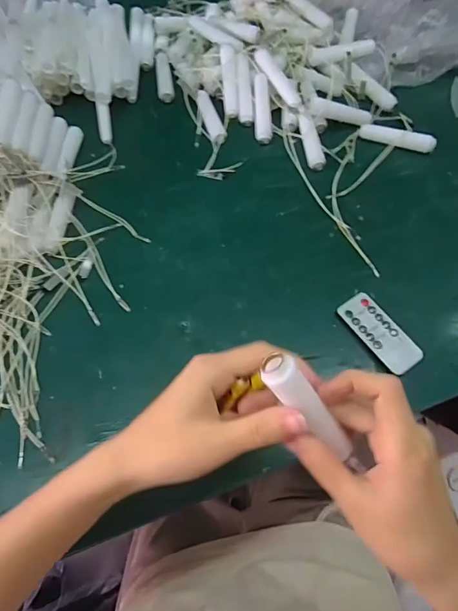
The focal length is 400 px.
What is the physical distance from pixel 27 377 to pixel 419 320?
385 millimetres

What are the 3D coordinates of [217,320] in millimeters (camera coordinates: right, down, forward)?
(-11, 15, 399)

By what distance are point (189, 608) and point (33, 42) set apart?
0.705 meters

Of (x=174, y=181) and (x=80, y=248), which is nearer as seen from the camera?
(x=80, y=248)

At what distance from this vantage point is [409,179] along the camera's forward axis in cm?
49.7

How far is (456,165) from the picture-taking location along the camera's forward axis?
0.487m

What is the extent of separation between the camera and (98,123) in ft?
1.666

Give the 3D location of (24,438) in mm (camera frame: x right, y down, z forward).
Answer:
(-180, 117, 348)

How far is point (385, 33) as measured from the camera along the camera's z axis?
1.846 ft

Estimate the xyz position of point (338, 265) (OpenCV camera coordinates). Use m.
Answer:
(0.118, -0.043, 0.424)

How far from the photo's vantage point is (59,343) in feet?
1.272

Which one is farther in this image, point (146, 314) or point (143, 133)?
point (143, 133)

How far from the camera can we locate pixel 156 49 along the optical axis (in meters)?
0.577

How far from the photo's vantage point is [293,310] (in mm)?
403

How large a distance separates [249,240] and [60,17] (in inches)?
16.51

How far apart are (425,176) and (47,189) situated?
17.67 inches

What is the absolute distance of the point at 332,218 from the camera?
45.4 centimetres

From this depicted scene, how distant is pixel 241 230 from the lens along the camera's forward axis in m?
0.449

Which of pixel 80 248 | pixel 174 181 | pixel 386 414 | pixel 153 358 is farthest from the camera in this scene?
pixel 174 181

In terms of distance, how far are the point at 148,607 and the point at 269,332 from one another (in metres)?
0.352

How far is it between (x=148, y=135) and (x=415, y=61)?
38.7 centimetres

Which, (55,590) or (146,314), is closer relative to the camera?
(146,314)

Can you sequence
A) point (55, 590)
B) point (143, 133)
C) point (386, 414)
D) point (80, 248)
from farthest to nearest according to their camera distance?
1. point (55, 590)
2. point (143, 133)
3. point (80, 248)
4. point (386, 414)
